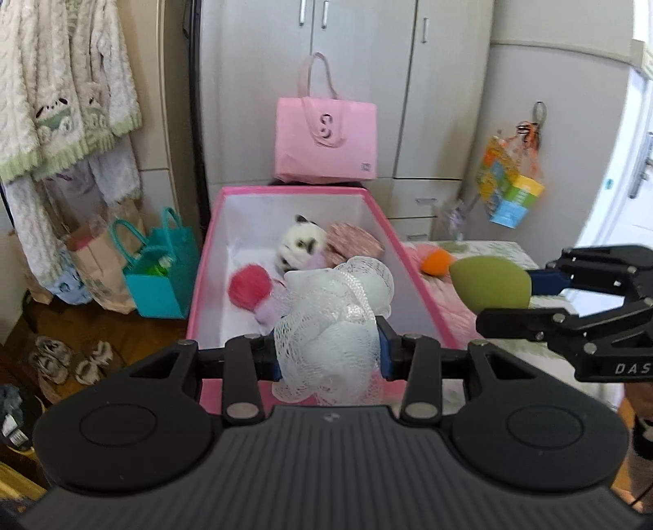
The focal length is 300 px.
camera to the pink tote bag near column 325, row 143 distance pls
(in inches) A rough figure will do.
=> Approximately 35in.
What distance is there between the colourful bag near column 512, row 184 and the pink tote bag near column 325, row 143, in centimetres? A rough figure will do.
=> Roughly 59cm in a straight line.
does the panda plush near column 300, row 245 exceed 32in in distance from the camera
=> No.
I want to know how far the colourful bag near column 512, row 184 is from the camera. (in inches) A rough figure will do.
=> About 31in.
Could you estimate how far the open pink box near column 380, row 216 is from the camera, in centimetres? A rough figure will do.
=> It's roughly 38cm from the lens.
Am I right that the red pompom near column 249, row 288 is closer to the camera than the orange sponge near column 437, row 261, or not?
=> Yes.
